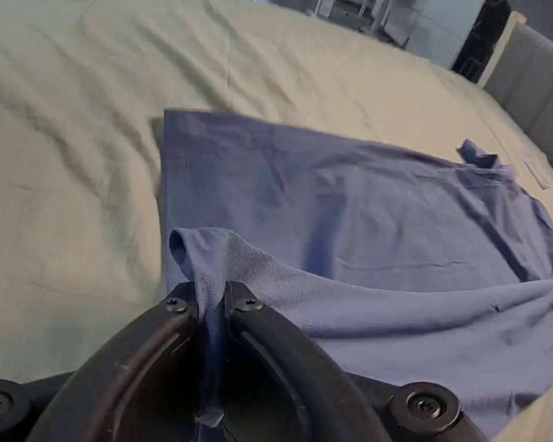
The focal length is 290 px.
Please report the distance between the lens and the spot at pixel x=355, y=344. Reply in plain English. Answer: 0.171 m or so.
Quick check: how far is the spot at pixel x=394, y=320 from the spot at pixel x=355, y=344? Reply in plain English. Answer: About 0.033 m.
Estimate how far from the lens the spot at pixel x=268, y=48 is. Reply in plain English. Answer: 0.426 m from the camera.
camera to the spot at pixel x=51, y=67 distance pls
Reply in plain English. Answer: Roughly 0.224 m.
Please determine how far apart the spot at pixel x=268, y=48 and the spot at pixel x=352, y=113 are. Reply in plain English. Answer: They're about 0.189 m apart.
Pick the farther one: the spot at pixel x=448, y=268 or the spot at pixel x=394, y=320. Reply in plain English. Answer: That's the spot at pixel x=448, y=268.
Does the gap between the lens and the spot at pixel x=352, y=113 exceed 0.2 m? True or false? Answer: True.
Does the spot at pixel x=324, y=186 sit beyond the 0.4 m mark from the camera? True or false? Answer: False.
